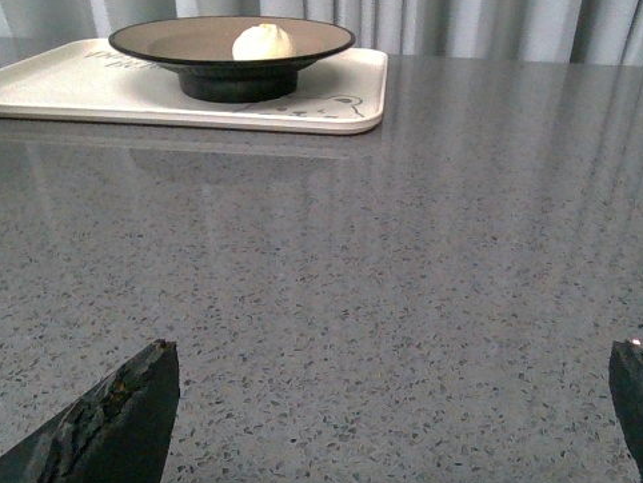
Need depth of the bun at pixel (262, 42) from the camera. I need it in centimeters. A rough figure will do. 47 centimetres or so.
What distance is there between the spot at pixel (271, 394) and the spot at pixel (52, 187)? I need it in centimeters. A rough figure will do. About 23 centimetres.
